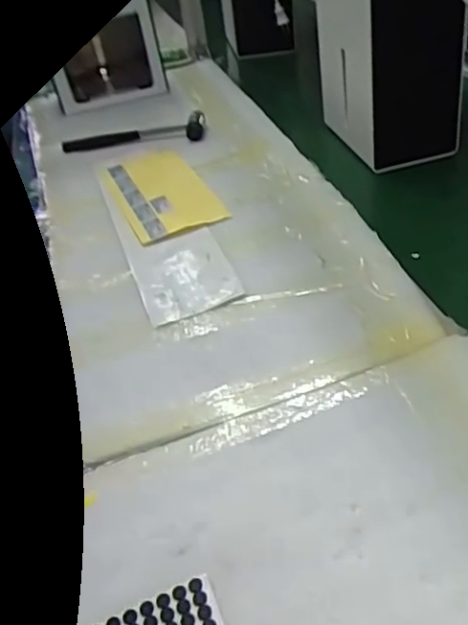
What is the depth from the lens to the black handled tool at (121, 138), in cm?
109.2
